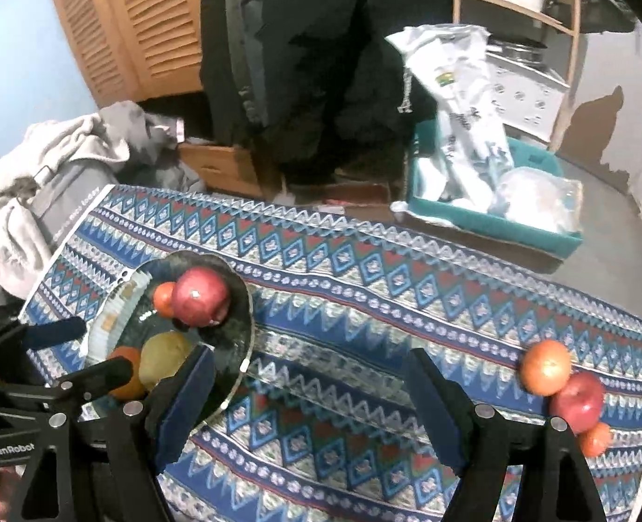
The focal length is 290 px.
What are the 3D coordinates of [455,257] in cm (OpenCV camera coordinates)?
(16.4, -0.5, 32.5)

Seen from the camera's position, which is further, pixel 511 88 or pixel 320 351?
pixel 511 88

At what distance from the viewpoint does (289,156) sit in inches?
21.93

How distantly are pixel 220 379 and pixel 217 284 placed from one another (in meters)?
0.10

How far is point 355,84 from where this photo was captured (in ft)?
1.65

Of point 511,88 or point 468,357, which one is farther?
point 511,88

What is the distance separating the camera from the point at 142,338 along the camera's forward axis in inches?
12.68

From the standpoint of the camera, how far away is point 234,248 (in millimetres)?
390

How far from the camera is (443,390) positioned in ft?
0.26

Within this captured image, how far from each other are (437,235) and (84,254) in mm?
652

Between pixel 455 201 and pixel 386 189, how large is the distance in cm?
26.9

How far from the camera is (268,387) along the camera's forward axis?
0.26 metres

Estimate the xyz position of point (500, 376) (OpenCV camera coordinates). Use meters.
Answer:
(0.206, 0.127, 0.261)

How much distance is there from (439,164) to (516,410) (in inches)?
16.96

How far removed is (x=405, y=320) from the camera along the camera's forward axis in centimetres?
30.2

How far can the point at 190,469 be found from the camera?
8.49 inches

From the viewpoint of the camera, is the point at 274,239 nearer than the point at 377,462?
No

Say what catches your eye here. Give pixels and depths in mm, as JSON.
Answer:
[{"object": "tomato-like orange fruit", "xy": [545, 368], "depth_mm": 216}, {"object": "patterned tablecloth", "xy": [344, 301], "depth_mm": 308}]
